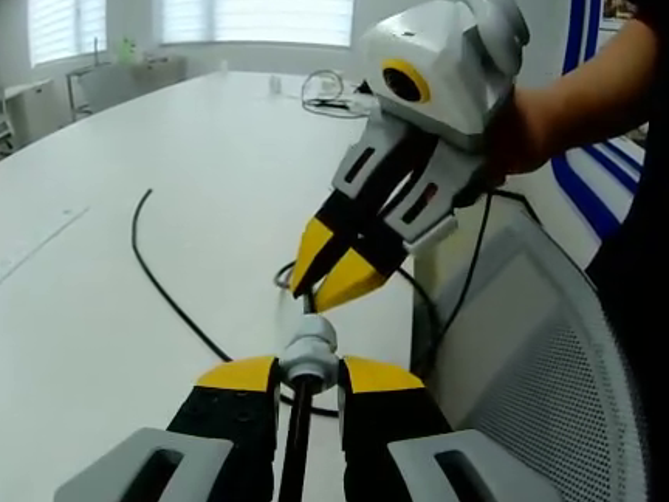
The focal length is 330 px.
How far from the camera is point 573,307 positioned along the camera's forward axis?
227 millimetres

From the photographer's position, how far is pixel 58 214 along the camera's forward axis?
45.7 cm

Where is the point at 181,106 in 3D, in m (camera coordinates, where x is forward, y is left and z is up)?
(1.083, 0.589, 0.553)

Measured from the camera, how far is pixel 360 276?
18.2cm

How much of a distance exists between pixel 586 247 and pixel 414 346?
1834 mm

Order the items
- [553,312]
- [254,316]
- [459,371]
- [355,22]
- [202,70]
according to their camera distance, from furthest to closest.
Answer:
[202,70] → [355,22] → [254,316] → [459,371] → [553,312]

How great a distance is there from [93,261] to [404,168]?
444mm

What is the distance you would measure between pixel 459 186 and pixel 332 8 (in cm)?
245.9

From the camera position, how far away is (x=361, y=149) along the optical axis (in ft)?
0.671

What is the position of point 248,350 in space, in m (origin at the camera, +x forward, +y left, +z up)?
(0.331, 0.089, -0.108)

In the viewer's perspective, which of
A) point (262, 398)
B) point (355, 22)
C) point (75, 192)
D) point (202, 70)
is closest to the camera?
point (262, 398)

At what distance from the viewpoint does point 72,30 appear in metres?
2.243

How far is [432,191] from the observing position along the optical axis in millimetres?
178

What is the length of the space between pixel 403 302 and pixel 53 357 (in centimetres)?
43.5

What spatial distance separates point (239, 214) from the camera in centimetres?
53.3

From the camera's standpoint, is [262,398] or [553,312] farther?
[553,312]

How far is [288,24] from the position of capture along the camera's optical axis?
2.050 metres

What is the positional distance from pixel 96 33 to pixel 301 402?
4096 mm

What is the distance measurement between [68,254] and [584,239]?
7.450ft

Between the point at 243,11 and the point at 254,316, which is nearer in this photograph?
the point at 254,316

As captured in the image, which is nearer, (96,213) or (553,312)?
(553,312)

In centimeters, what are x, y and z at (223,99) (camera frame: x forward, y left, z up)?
(117.3, 44.5, 60.7)

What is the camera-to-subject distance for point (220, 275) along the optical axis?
41.5cm
